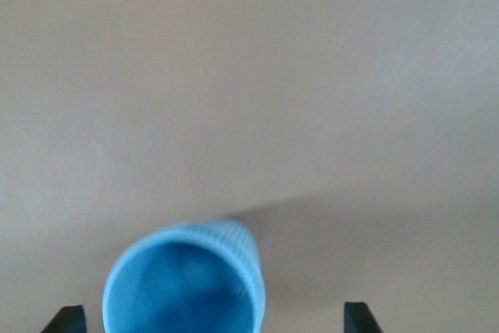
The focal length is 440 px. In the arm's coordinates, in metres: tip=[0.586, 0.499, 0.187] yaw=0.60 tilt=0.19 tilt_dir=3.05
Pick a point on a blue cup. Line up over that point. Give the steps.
Blue cup: at (185, 292)
Where the gripper would land: (264, 229)
Error right in the image ≈ -0.054 m
Error up in the image ≈ -0.040 m
Image right, in the arm's axes = (cos(yaw), sin(yaw)) = (cos(0.60), sin(0.60)) = (0.825, 0.565)
Image up, in the arm's axes = (-sin(yaw), cos(yaw)) = (-0.565, 0.825)
Move = error right × image right + error up × image up = -0.054 × (0.825, 0.565) + (-0.040) × (-0.565, 0.825) = (-0.022, -0.064) m
Goal = tip + move = (0.586, 0.499) + (-0.022, -0.064) = (0.564, 0.435) m
Distance to move = √((-0.022)² + (-0.064)²) = 0.068 m
Lined up before the move (within 0.02 m)? 0.068 ≥ 0.02, so no
